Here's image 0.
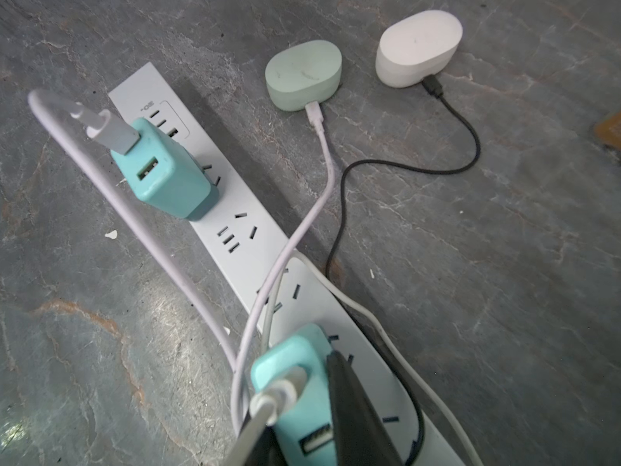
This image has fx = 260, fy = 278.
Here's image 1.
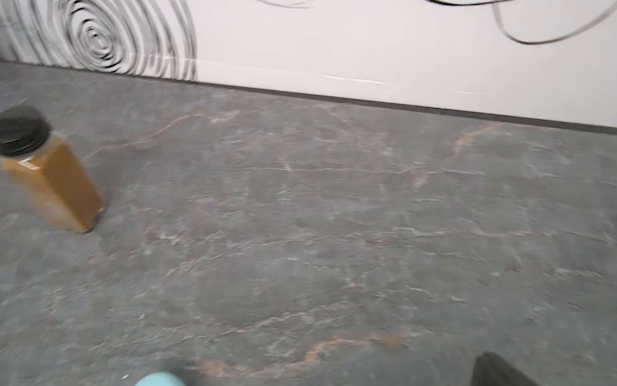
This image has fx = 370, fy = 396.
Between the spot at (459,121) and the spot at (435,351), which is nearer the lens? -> The spot at (435,351)
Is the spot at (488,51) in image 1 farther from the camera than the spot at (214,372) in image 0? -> Yes
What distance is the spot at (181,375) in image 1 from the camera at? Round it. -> 0.27m
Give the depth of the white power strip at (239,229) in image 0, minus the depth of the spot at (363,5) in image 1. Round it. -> -0.28m
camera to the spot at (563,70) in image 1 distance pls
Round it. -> 0.43m
